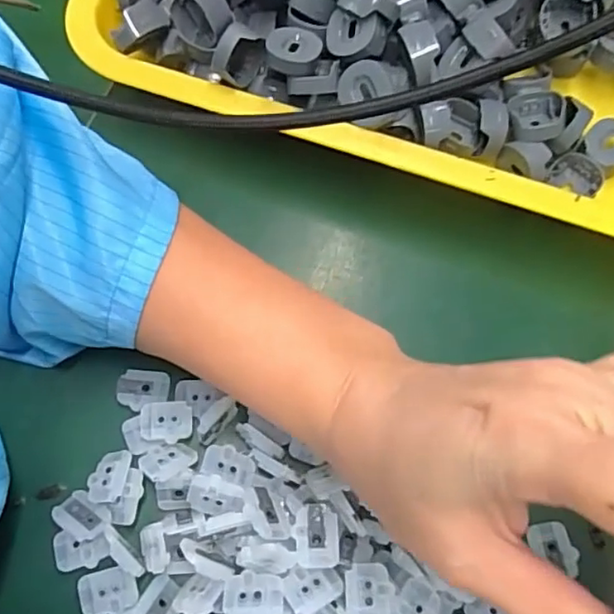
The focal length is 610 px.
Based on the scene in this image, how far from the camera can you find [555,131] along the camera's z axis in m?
0.291

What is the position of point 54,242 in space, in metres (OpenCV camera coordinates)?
(-0.093, -0.023, 0.217)

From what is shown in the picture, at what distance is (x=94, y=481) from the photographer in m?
0.240

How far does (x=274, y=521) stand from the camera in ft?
0.752

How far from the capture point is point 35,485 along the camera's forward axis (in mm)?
245

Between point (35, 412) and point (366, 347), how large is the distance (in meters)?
0.148

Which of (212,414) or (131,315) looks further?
(212,414)

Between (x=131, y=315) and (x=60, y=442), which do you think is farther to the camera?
(x=60, y=442)

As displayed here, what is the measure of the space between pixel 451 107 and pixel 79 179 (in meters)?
0.189

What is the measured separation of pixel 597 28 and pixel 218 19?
6.48 inches

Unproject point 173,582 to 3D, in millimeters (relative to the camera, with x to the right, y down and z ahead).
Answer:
(-53, 107, 232)

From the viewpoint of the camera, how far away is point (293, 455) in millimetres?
249

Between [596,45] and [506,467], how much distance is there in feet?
0.859

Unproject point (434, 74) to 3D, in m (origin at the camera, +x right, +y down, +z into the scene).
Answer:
(0.060, -0.111, 0.297)

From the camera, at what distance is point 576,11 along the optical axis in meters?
0.308

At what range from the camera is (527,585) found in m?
0.162

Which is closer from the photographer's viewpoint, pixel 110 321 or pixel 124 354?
pixel 110 321

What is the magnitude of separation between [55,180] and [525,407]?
0.579ft

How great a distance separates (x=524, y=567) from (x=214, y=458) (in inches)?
4.85

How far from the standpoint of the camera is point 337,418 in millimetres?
196

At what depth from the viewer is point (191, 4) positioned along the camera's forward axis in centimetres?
28.0
